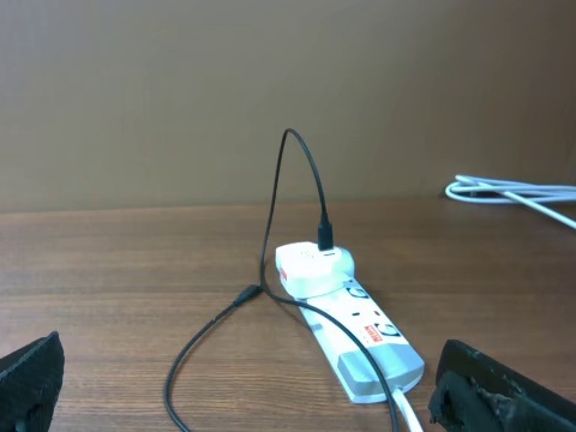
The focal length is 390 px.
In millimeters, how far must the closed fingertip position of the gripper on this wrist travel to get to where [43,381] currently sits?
47

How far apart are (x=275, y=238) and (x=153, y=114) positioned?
25.8 centimetres

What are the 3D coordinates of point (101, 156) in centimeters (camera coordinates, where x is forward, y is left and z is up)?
(57.9, 29.1, 9.2)

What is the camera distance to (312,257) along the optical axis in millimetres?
371

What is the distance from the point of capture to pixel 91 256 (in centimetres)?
48.4

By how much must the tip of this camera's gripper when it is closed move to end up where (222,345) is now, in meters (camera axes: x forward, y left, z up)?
(0.255, 0.051, -0.083)

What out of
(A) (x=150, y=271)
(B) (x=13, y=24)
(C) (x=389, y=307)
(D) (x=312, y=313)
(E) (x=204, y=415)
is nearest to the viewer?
(E) (x=204, y=415)

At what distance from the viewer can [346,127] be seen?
0.60 metres

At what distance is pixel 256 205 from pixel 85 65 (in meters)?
0.32

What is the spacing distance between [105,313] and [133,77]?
33.6 centimetres

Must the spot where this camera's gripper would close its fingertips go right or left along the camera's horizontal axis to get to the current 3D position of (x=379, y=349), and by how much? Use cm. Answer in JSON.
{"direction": "right", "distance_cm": 8.1}

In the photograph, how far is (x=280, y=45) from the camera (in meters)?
0.54

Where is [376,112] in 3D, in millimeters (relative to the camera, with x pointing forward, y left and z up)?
(590, -129, 154)

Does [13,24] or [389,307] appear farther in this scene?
[13,24]

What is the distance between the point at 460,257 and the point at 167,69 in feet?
1.50

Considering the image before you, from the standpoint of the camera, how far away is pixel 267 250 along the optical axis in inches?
19.70

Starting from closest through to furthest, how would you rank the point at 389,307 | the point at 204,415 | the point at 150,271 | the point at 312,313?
the point at 204,415, the point at 312,313, the point at 389,307, the point at 150,271

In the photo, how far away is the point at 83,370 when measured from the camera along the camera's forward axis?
0.32 m

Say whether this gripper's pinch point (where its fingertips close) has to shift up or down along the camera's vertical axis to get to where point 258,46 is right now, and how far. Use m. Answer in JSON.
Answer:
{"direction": "up", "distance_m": 0.269}

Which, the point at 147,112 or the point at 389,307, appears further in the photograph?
the point at 147,112

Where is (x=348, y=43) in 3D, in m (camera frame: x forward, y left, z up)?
(0.544, -0.082, 0.237)

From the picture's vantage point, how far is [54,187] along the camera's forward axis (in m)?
0.59

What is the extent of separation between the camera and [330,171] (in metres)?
0.63

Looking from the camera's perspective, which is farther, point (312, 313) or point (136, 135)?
point (136, 135)

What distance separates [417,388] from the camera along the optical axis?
313 mm

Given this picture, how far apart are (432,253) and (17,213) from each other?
0.63 metres

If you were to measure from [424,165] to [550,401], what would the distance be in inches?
23.67
